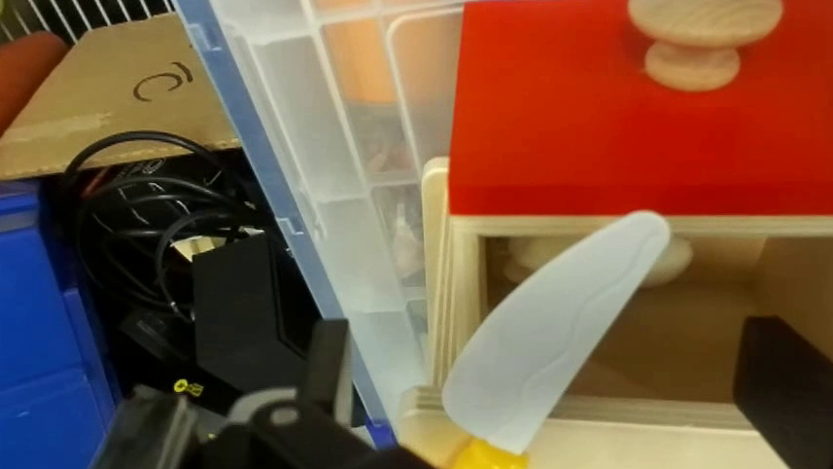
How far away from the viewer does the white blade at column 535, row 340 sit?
15.6 centimeters
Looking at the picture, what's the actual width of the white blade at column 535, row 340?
2.2 centimeters
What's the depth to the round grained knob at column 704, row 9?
15.5 centimeters
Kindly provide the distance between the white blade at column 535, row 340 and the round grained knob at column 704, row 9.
8.1 centimeters
